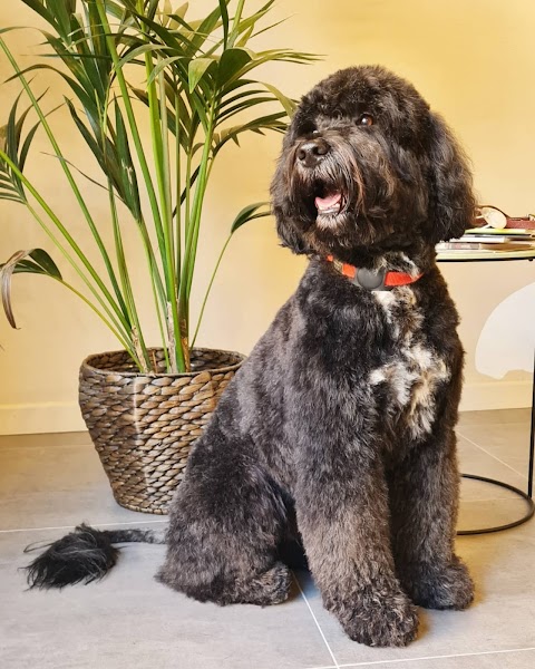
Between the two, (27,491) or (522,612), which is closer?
(522,612)

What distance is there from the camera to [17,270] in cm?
230

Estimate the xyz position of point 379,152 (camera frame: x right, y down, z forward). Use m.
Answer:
(0.19, -0.32, 1.47)

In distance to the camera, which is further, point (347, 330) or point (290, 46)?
point (290, 46)

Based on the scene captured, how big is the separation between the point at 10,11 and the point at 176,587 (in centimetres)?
212

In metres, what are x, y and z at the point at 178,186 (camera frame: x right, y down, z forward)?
(-0.26, -0.43, 2.49)

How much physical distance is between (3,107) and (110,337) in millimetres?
904

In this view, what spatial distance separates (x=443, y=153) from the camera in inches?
61.2

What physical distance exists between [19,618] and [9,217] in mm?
1659

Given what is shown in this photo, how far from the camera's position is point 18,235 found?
309cm

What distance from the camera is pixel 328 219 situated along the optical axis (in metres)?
1.53

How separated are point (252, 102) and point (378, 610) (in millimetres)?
1399

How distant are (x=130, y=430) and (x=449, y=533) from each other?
943 mm

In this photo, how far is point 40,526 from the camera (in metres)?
2.35

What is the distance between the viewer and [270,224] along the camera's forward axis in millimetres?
3240

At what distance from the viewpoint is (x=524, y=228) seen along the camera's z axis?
2.37 meters

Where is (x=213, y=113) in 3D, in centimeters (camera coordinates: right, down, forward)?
(-14, -59, 225)

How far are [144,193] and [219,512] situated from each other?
1.65m

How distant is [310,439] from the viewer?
64.5 inches

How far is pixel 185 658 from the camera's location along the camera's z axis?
1662 mm

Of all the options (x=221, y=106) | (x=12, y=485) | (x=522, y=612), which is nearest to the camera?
(x=522, y=612)

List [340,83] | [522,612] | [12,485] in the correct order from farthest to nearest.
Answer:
[12,485]
[522,612]
[340,83]

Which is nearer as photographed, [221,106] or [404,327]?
[404,327]
